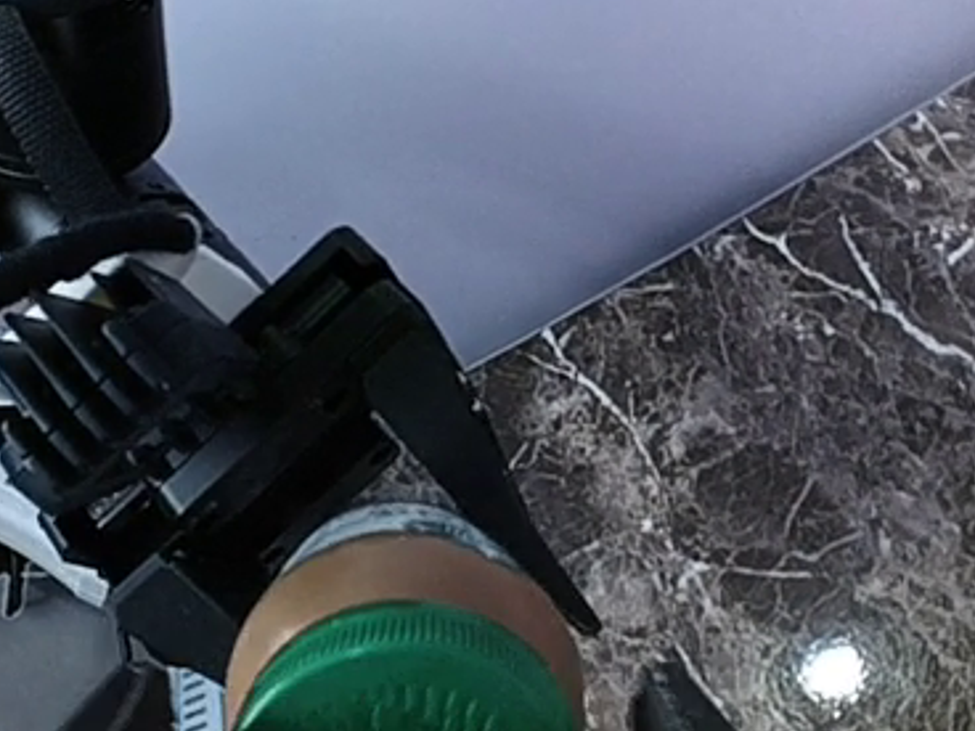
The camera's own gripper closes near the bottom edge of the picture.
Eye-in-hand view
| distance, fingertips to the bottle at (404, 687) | 15mm |
